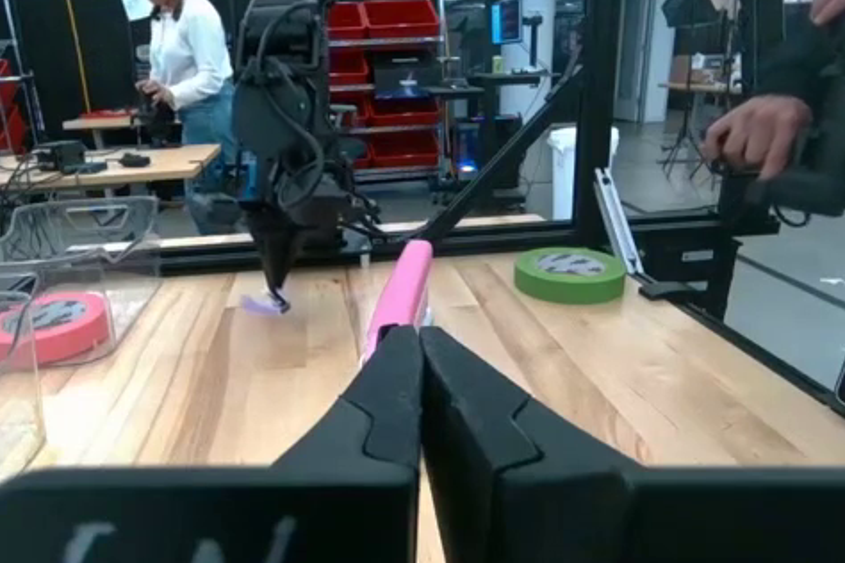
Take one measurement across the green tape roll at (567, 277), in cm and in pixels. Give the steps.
Real size ≈ 11.5 cm
Edges: (516, 276), (624, 276)
Size in the image = 624 − 516 = 108 px
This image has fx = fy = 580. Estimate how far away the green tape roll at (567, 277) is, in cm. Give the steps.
Depth = focal length × real size / size in the image = 580 × 11.5 / 108 = 61.8 cm
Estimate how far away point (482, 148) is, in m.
4.254
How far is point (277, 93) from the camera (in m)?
0.481
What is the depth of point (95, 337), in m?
0.557
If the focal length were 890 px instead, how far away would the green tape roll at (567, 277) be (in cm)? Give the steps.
Depth = focal length × real size / size in the image = 890 × 11.5 / 108 = 94.8 cm
